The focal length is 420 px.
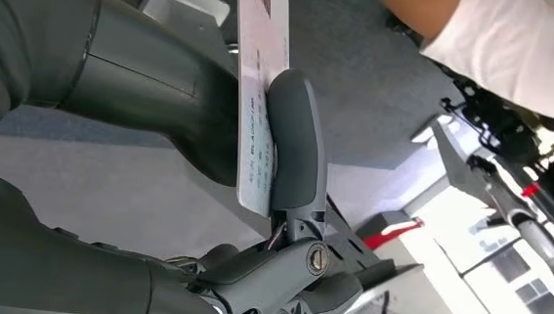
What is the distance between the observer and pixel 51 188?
1663 millimetres

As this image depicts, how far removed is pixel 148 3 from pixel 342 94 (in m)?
1.280

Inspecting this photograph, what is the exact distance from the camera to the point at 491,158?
1.788 m

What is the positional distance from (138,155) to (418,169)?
10.676ft

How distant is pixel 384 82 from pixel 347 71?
0.395 meters

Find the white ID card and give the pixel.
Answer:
[259,88]

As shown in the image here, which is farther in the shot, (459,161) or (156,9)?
(459,161)

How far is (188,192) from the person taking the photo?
2.269m

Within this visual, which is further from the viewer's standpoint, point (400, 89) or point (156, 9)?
point (400, 89)

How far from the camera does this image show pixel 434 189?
5.093 meters

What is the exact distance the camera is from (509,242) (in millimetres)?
4673

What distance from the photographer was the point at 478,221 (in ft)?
16.114

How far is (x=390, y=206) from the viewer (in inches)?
196.42

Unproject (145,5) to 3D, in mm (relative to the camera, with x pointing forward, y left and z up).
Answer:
(1254, 386, 442)

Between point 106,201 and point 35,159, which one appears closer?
point 35,159

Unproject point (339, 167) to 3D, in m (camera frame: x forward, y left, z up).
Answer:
(3.114, -0.462, -0.083)

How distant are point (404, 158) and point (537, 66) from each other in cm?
329.5

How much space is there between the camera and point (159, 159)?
6.250 feet
